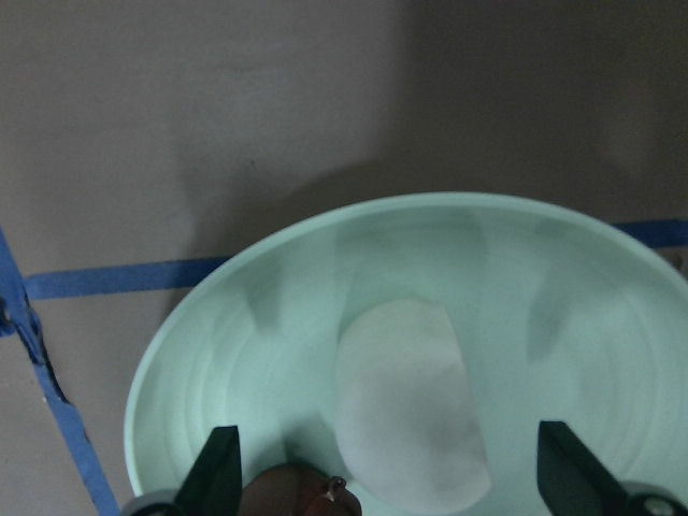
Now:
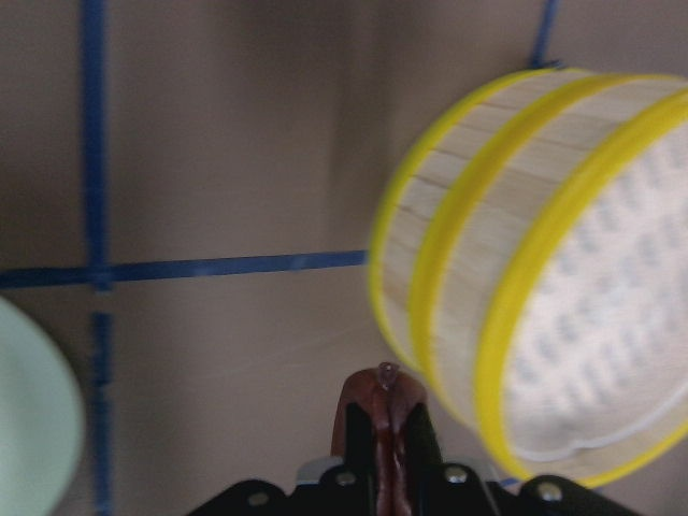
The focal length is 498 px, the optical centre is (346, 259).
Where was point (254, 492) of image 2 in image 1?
on the gripper
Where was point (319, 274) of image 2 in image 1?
out of view
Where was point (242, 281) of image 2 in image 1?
out of view
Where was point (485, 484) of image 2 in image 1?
on the gripper
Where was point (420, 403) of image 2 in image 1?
on the gripper
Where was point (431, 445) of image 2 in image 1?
on the gripper
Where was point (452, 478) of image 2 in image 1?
on the gripper
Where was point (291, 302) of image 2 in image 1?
out of view
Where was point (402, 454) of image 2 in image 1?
on the gripper
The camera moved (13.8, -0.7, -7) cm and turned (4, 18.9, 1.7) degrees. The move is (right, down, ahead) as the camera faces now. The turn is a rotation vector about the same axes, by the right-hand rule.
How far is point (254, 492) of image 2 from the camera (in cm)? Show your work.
In image 1: it moves with the camera, so can't triangulate
Depth by eye ~ 10.6 cm
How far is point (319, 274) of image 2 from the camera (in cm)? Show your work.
In image 1: out of view, so can't triangulate
Depth by eye ~ 28.5 cm
